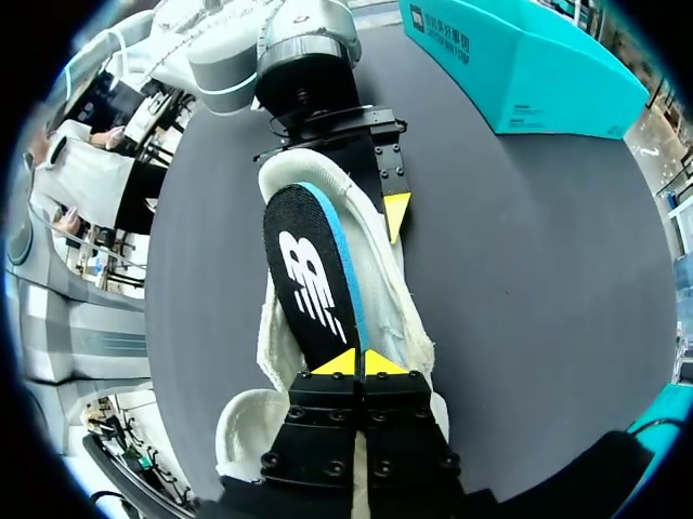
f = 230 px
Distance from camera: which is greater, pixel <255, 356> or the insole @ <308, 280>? pixel <255, 356>
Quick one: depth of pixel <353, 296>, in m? 0.105 meters
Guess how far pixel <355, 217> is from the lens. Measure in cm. 12.0 centimeters
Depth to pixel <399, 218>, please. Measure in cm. 16.3 centimeters
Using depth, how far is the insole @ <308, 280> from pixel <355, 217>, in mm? 42 millimeters
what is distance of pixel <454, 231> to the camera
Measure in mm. 189 millimeters
